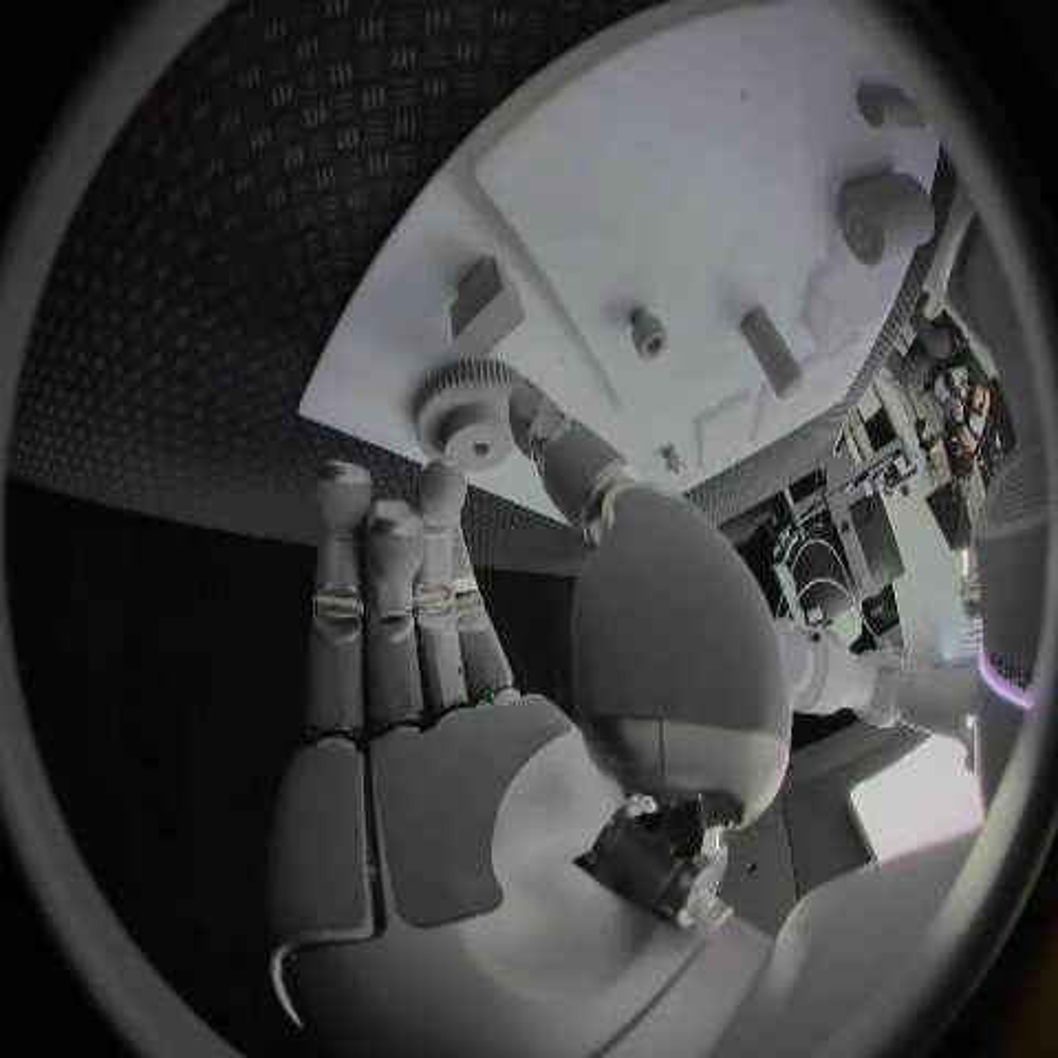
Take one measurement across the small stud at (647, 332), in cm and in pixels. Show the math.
Physical size ≈ 1.7 cm
Edge pixels: (637, 306), (656, 356)
Apparent size = √((656 − 637)² + (356 − 306)²) = 53 px
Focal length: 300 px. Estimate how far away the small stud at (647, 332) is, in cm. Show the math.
Distance from the camera = focal length × physical size ÷ apparent size = 300 × 1.7 ÷ 53 = 9.6 cm
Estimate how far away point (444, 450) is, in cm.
14.5
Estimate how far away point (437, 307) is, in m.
0.097
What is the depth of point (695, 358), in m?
0.135
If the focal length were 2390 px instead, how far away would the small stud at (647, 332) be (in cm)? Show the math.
Distance from the camera = focal length × physical size ÷ apparent size = 2390 × 1.7 ÷ 53 = 76.7 cm
